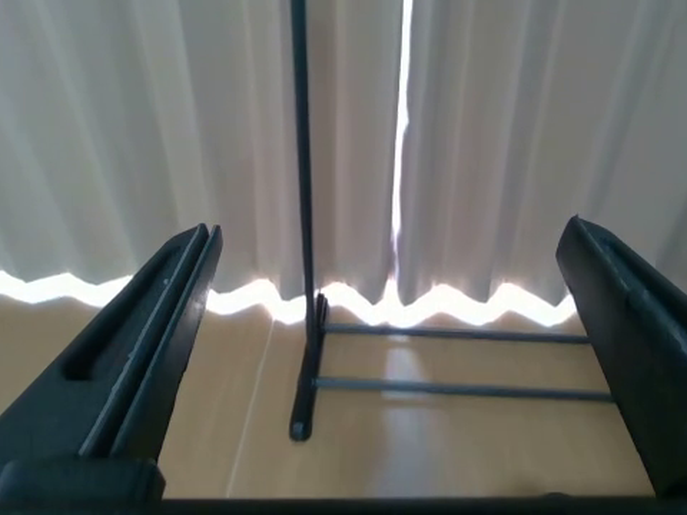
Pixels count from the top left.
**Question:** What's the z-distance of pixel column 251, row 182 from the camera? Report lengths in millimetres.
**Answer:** About 1027 millimetres.

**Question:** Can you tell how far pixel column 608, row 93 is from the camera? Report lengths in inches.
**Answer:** Estimated at 32.5 inches.

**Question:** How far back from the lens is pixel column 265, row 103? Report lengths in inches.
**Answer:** It's 36.1 inches away.

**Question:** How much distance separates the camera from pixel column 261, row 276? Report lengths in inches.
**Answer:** Roughly 46.3 inches from the viewpoint.

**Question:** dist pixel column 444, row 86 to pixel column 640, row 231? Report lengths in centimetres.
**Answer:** About 54.6 centimetres, straight-line.

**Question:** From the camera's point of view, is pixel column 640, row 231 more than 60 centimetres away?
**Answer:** yes

